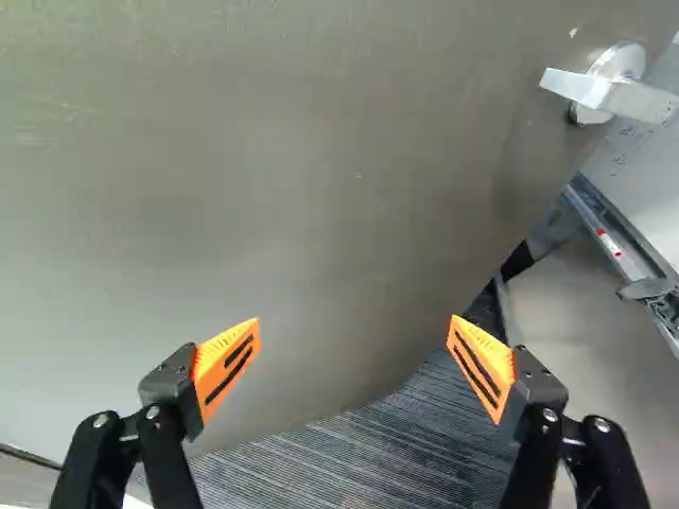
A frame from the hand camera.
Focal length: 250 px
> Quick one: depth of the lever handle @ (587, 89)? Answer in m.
approximately 0.199 meters
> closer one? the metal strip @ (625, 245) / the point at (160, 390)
the point at (160, 390)
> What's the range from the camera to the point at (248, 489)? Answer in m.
approximately 0.719 meters
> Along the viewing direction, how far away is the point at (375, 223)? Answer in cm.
approximately 30.5 centimeters
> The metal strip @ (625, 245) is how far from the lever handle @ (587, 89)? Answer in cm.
approximately 74.4 centimeters
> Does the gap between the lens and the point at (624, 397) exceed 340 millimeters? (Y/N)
Y
